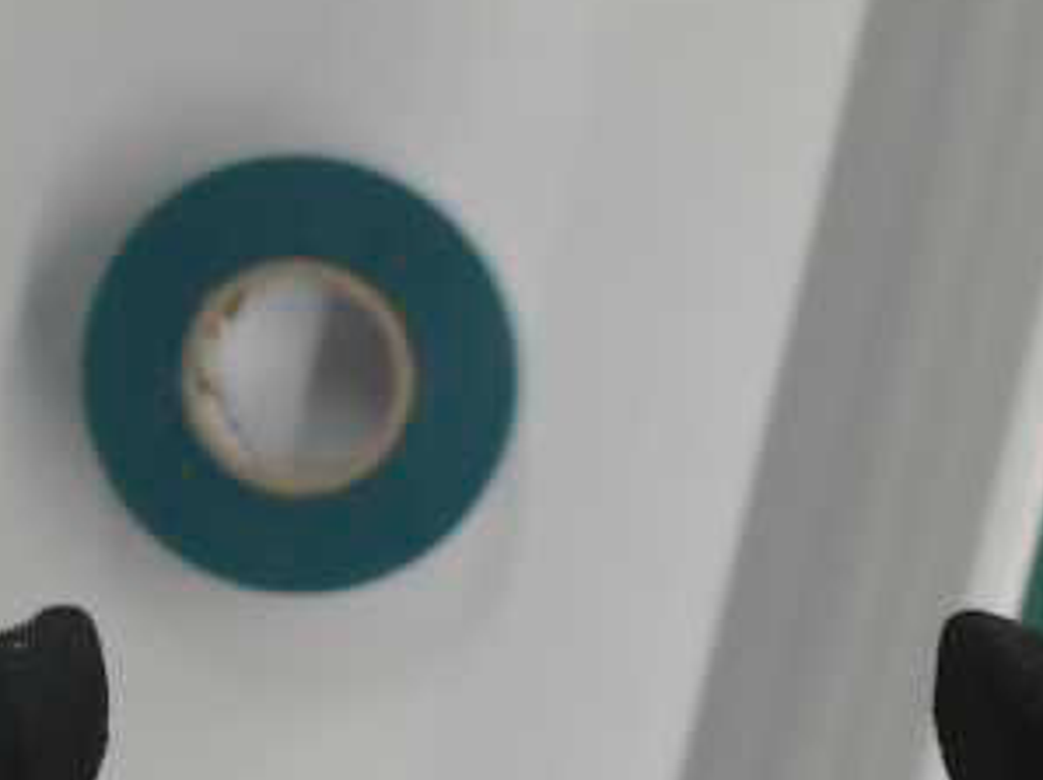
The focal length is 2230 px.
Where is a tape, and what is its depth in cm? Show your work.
Pixel: (274, 512)
Edge pixels: (85, 374), (516, 374)
Span in the image = 516 - 85 = 431 px
Actual span ~ 6.9 cm
Depth = focal length * actual span / span in the image = 2230 * 6.9 / 431 = 35.7 cm
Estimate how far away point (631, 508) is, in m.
0.38
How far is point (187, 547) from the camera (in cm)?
36.0
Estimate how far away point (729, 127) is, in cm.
36.7
